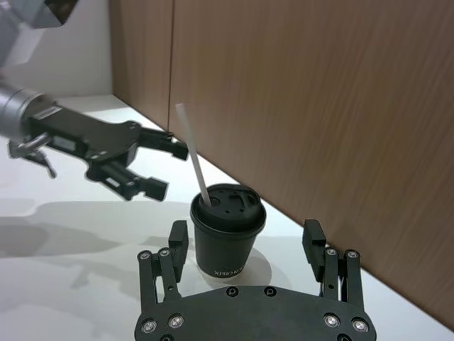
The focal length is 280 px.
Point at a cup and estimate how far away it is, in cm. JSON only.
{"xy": [228, 226], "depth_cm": 30.6}
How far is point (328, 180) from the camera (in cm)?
41.4
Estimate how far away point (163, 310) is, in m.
0.11
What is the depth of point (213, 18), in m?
0.52
